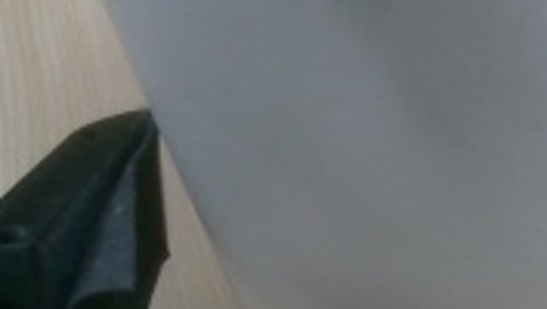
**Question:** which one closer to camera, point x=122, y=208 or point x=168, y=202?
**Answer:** point x=122, y=208

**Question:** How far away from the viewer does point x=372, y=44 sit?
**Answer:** approximately 46 mm

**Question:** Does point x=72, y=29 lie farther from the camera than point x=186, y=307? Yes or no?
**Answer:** yes

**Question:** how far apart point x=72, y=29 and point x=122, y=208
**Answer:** approximately 136 mm

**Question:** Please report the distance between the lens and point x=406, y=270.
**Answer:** approximately 61 mm

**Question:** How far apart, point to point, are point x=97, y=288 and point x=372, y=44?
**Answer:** approximately 36 mm

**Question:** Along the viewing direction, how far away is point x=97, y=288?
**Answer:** approximately 65 mm

